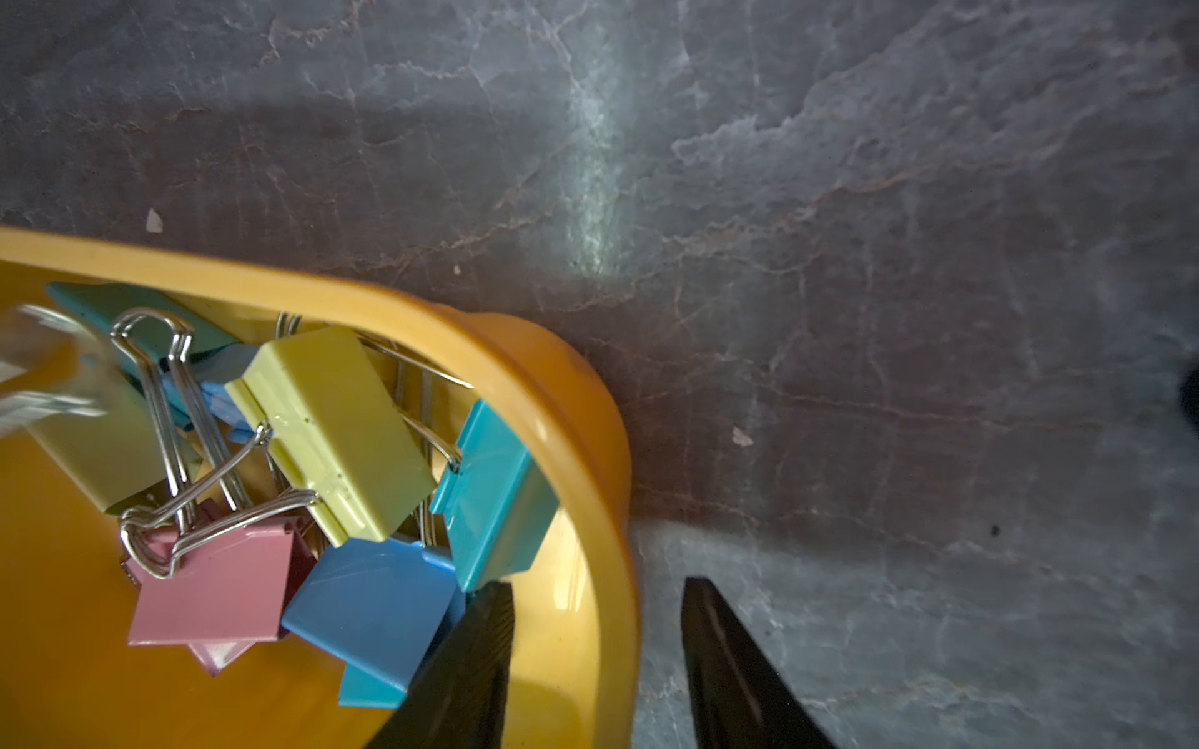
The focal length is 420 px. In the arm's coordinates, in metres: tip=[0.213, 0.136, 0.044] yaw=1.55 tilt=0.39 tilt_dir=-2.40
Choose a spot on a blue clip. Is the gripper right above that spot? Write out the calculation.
Blue clip: pixel (497, 500)
Where the gripper would land: (627, 523)
Error right in the picture: about -0.026 m
Error up in the picture: about 0.018 m
Picture right, in the arm's axes = (cos(yaw), sin(yaw)) = (cos(1.55), sin(1.55)) = (0.021, 1.000)
Picture up, in the arm's axes = (-sin(yaw), cos(yaw)) = (-1.000, 0.021)
Move = error right * picture right + error up * picture up = -0.026 * (0.021, 1.000) + 0.018 * (-1.000, 0.021) = (-0.019, -0.026) m
New position = tip + move = (0.213, 0.136) + (-0.019, -0.026) = (0.194, 0.110) m
Length of the move = sqrt((-0.019)^2 + (-0.026)^2) = 0.032 m
Lined up (within 0.02 m)? 0.032 >= 0.02, so no
